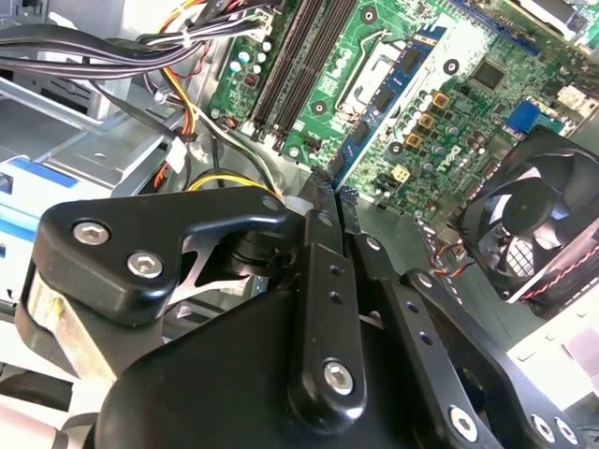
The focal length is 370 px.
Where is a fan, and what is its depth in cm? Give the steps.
Pixel: (533, 225)
Endpoints: (483, 270), (582, 149)
Size in the image = √((582 − 483)² + (270 − 149)²) = 156 px
Actual size ≈ 9.2 cm
Depth = focal length × actual size / size in the image = 370 × 9.2 / 156 = 21.8 cm
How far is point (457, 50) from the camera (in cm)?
27.5
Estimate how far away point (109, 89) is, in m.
0.24
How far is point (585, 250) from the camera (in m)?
0.19
